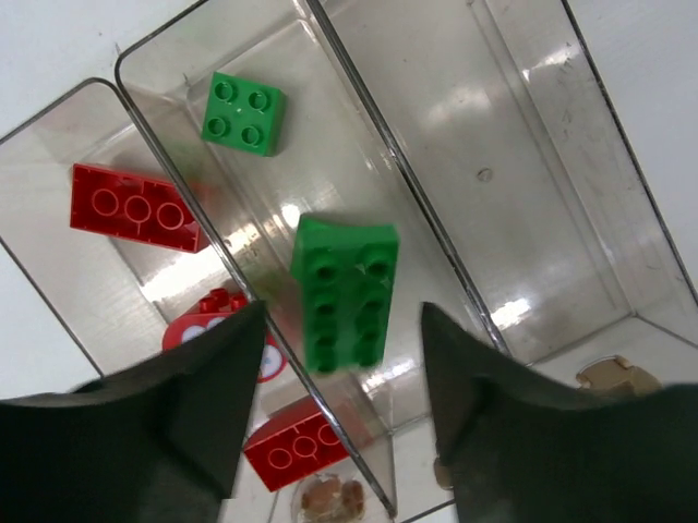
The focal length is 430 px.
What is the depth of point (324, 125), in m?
0.218
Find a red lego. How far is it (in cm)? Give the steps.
Location: (129, 206)
Opposite edges: (132, 240), (145, 178)
Span in pixels = √((145 - 132)² + (240 - 178)²) = 63 px
True span ≈ 3.1 cm
Distance from the camera = focal length × true span / span in pixels = 430 × 3.1 / 63 = 21.2 cm
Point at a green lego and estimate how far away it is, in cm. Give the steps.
Location: (243, 119)
Opposite edges: (207, 106), (280, 124)
Span in pixels = √((280 - 207)² + (124 - 106)²) = 75 px
True span ≈ 3.4 cm
Distance from the camera = focal length × true span / span in pixels = 430 × 3.4 / 75 = 19.5 cm
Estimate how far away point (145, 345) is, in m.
0.246
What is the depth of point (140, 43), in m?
0.156
